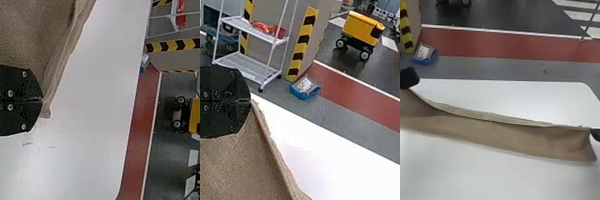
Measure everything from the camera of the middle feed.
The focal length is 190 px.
> Give me the depth of the yellow wheeled cart seen at (360, 30).
11.4 ft
> Identify the one closer to the camera: the spot at pixel (370, 74) or the spot at pixel (390, 117).
the spot at pixel (390, 117)
> quick check: the spot at pixel (309, 55) or the spot at pixel (330, 38) closer to cam?
the spot at pixel (309, 55)
> Can you estimate how far the spot at pixel (273, 76) is from the yellow wheeled cart seen at (360, 30)?
7.6 ft
> Is the spot at pixel (273, 76) located more distant from the camera compared to the spot at pixel (369, 38)? Reply YES or NO.
NO
> how far between the spot at pixel (330, 38) and the spot at pixel (309, 55)
7.7 ft
